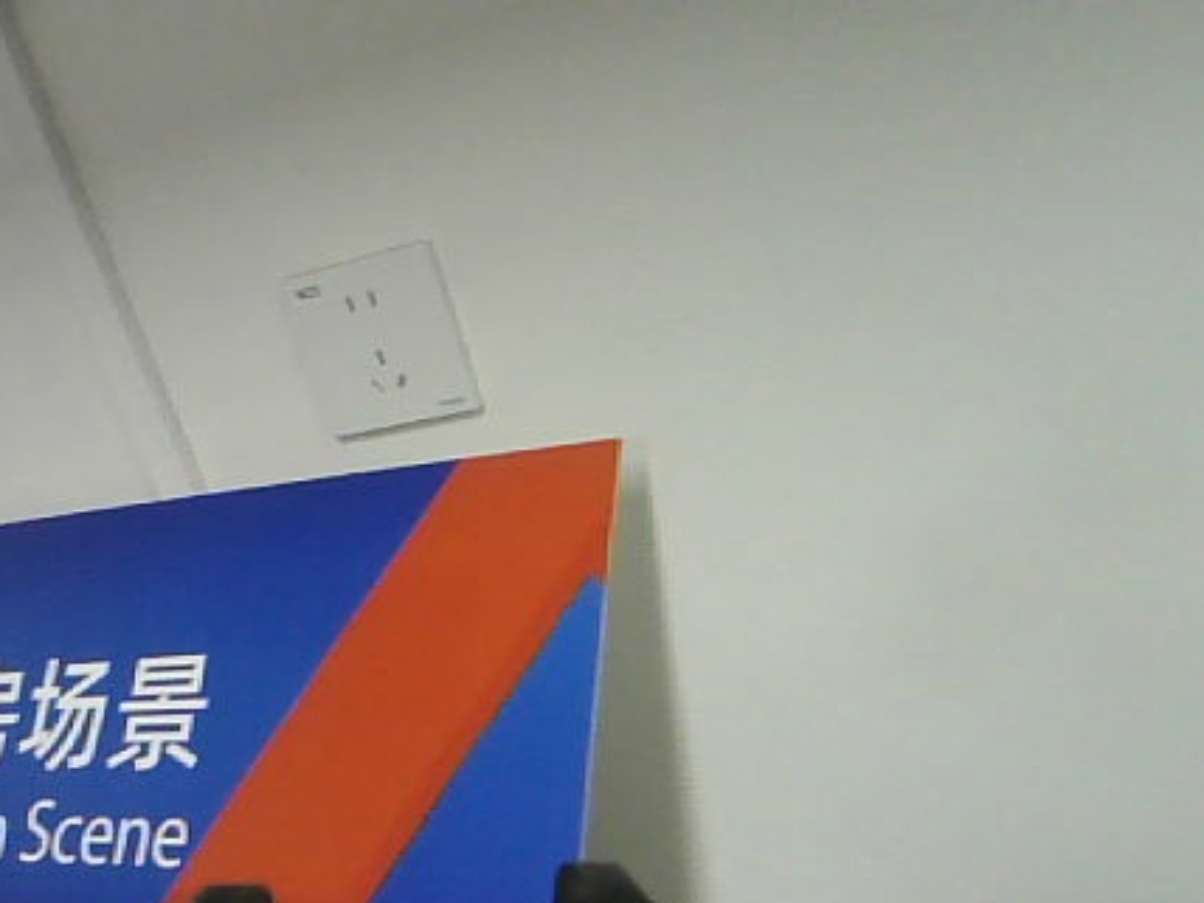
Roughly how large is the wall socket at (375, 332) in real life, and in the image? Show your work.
Physical size ≈ 9.3 cm
Edges: (352, 260), (407, 431)
Size in pixels = sqrt((407 - 352)^2 + (431 - 260)^2) = 180 px
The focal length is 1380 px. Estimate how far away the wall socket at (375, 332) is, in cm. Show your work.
Distance from the camera = focal length * physical size / size in pixels = 1380 * 9.3 / 180 = 71.3 cm
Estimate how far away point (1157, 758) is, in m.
0.62
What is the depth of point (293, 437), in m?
0.77
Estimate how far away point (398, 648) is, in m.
0.64
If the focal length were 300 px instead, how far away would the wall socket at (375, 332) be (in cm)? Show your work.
Distance from the camera = focal length * physical size / size in pixels = 300 * 9.3 / 180 = 15.5 cm
